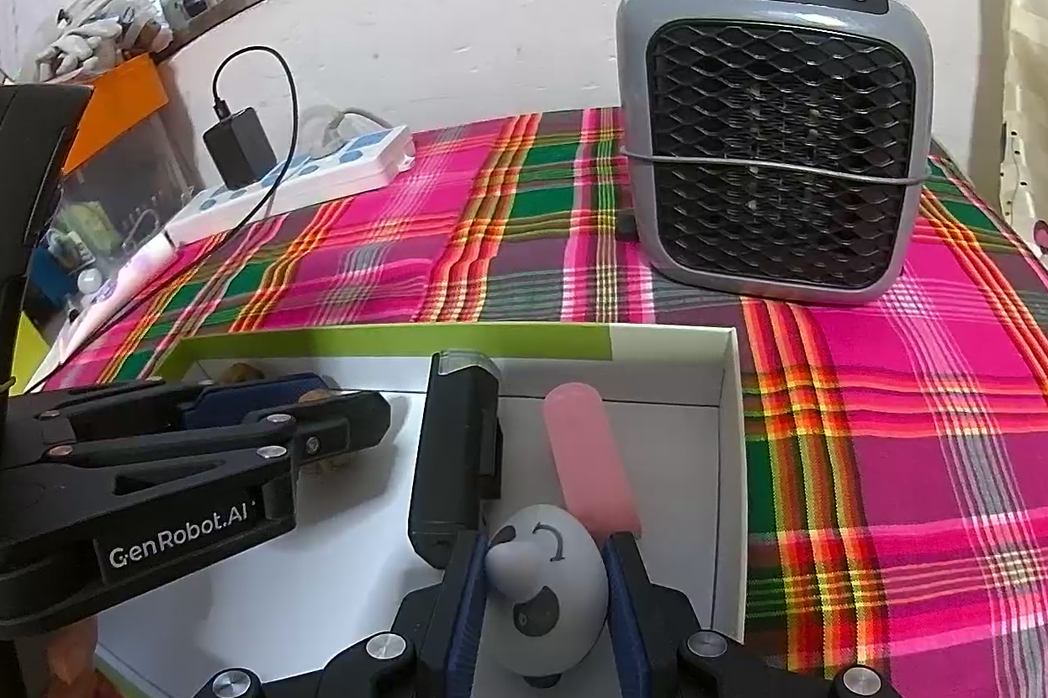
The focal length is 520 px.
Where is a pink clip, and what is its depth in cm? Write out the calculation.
Position in the image: (591, 459)
Edge pixels: (556, 472), (618, 452)
Size in the image = √((618 - 556)² + (472 - 452)²) = 65 px
Physical size ≈ 1.7 cm
Depth = focal length × physical size / size in the image = 520 × 1.7 / 65 = 13.6 cm
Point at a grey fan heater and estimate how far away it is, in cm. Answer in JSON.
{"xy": [775, 135], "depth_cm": 14.1}
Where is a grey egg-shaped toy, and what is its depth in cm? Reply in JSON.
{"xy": [543, 598], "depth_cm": 10.6}
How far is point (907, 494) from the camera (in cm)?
13.4
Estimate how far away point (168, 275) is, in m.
0.354
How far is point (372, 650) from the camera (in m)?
0.076
